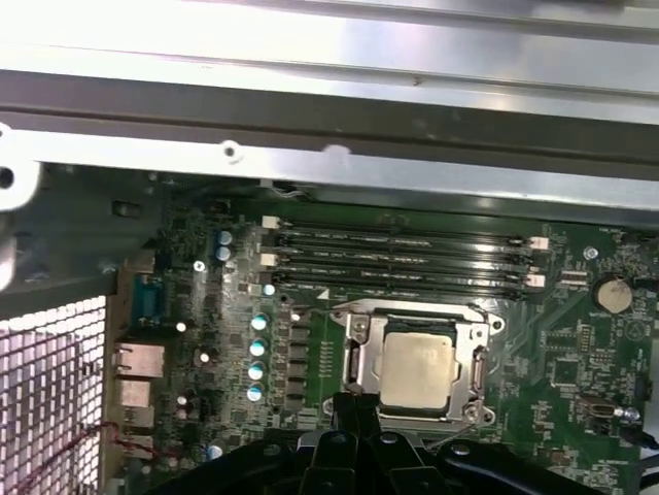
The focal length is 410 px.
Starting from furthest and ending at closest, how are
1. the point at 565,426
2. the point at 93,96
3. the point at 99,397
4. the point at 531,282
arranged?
the point at 565,426 → the point at 531,282 → the point at 99,397 → the point at 93,96

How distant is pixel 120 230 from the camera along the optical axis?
0.513 feet

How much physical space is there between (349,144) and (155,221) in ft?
0.422

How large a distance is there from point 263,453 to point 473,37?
0.268 metres

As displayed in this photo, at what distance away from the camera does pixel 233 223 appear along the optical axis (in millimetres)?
236

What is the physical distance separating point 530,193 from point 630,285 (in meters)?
0.205

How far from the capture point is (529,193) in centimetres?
8.9

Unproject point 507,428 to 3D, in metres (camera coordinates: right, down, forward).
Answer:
(0.108, 0.106, 0.243)

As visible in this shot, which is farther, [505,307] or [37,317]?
[505,307]

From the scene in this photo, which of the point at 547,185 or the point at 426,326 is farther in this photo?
the point at 426,326

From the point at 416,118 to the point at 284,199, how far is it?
0.503ft

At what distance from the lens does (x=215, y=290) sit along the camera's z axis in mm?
237

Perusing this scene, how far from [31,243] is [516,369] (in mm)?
245

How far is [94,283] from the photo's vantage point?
18.9 cm

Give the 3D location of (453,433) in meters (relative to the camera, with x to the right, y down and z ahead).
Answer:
(0.075, 0.107, 0.239)

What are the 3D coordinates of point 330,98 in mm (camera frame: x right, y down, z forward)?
(1, -32, 86)

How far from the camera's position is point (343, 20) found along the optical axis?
257 mm

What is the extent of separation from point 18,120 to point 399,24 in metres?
0.236

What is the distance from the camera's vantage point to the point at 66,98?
0.086m

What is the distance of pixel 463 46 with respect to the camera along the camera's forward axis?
260 millimetres

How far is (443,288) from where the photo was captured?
0.238m

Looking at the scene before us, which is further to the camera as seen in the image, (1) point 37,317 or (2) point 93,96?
(1) point 37,317

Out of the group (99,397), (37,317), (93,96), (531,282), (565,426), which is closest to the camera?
(93,96)
